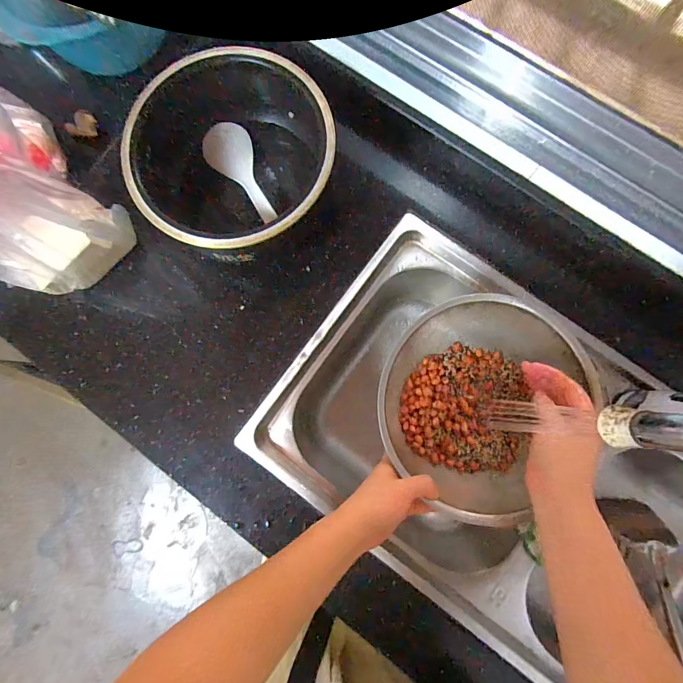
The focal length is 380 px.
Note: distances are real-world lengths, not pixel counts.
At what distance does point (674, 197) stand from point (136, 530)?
1.507m

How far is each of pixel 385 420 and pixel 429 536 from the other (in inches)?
8.11

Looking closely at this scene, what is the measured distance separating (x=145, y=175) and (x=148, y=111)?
0.072 m

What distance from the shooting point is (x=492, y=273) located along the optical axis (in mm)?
515

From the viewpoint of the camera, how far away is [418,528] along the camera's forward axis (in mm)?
503

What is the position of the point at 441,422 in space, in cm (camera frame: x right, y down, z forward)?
(11.8, 9.5, 44.7)

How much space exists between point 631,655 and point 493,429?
0.711 ft

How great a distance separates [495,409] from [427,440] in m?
0.094

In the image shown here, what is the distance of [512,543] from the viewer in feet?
1.608

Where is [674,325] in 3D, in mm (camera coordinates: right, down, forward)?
(415, -20, 473)

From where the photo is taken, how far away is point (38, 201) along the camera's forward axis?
38.6 cm

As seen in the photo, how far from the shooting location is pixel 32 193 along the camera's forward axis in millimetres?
378

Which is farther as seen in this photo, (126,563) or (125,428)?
(126,563)

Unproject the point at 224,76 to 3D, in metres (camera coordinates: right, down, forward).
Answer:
(-0.147, -0.331, 0.473)

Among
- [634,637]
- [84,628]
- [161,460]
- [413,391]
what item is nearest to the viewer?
[634,637]

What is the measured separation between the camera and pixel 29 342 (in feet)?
1.728

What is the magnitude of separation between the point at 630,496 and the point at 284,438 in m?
0.593

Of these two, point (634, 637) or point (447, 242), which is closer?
point (634, 637)

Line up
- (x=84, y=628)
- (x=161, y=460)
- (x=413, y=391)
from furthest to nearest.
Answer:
(x=84, y=628) → (x=161, y=460) → (x=413, y=391)

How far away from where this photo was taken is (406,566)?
0.486 metres

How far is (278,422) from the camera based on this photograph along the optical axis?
517mm

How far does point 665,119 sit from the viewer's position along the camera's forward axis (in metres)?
0.445
